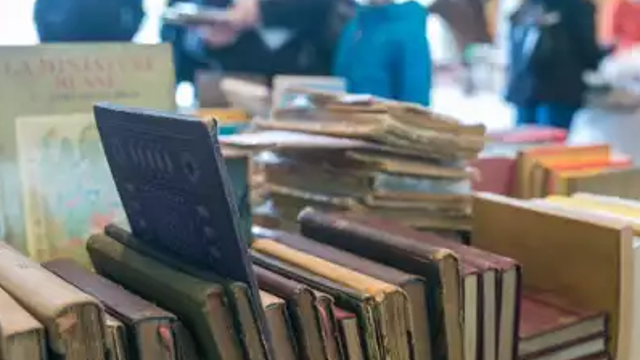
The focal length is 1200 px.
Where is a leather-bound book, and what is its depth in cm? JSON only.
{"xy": [250, 352], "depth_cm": 95.6}
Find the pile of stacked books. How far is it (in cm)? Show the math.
Pixel: (364, 161)
Edges: (222, 142), (470, 171)
Size in pixels = sqrt((470 - 222)^2 + (171 - 142)^2) = 250 px
True size ≈ 29.6 cm
Depth = focal length * true size / size in pixels = 1200 * 29.6 / 250 = 142.1 cm
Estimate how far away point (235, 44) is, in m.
2.069
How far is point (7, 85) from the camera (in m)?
1.250
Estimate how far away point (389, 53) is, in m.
2.082
